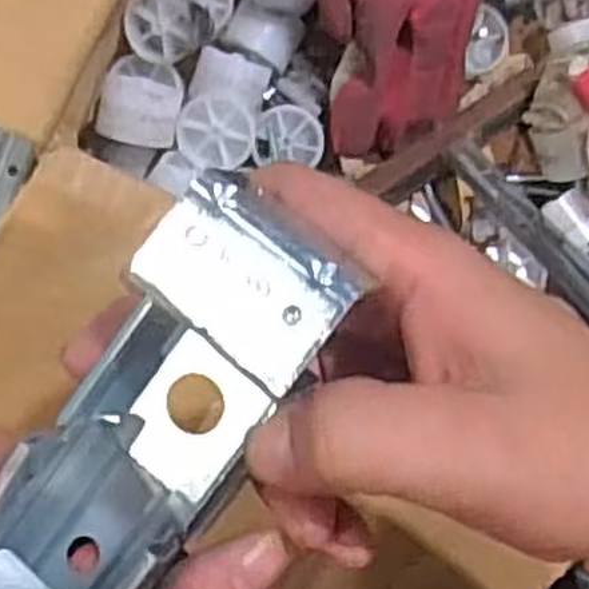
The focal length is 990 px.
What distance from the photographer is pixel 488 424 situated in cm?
20.6

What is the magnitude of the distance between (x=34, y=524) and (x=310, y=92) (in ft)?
0.86

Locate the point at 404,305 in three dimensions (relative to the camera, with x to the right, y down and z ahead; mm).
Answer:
(25, 2, 227)

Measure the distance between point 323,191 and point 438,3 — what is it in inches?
8.84

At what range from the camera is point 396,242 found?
230 millimetres

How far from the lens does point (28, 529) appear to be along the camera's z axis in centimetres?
26.7

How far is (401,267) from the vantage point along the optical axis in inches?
8.94

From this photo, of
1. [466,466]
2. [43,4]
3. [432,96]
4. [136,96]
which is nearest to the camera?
[466,466]

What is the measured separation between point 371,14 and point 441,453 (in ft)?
0.88

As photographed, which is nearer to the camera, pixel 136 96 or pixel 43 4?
pixel 43 4

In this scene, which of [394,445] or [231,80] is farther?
[231,80]

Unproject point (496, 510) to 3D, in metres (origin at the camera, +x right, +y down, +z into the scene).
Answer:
(0.041, 0.044, 0.205)

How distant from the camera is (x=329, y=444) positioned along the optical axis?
0.678 feet

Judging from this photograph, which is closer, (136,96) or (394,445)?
(394,445)

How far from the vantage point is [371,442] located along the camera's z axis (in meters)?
0.20

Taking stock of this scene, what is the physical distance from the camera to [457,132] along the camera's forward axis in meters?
0.48

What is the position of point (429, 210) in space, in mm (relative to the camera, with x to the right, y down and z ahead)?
(67, -42, 490)

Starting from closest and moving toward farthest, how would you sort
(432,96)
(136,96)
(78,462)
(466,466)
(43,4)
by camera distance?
1. (466,466)
2. (78,462)
3. (43,4)
4. (136,96)
5. (432,96)

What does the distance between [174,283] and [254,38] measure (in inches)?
10.55

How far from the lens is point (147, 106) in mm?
417

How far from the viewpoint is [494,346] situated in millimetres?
219

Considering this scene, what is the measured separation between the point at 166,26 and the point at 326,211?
0.23 meters

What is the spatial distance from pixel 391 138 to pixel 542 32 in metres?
0.10
